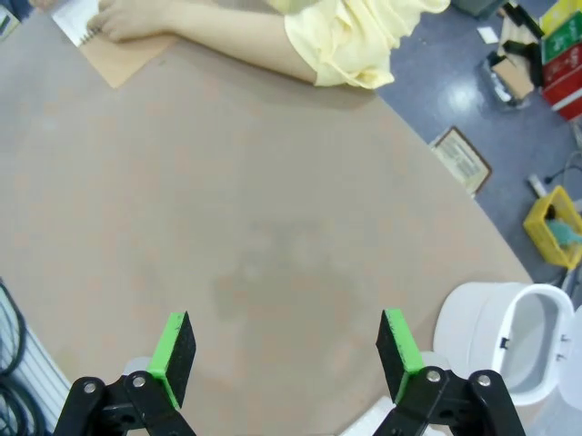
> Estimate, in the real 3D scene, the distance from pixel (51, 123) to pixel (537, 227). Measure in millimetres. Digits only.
1780
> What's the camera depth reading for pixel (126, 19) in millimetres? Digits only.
382
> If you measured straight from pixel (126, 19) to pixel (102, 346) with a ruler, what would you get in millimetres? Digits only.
468
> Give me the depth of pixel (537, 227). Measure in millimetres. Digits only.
1266
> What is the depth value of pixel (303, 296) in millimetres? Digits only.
389
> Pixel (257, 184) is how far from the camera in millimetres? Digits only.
399
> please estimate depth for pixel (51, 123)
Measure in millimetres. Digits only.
389
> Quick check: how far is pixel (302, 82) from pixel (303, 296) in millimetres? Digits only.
281
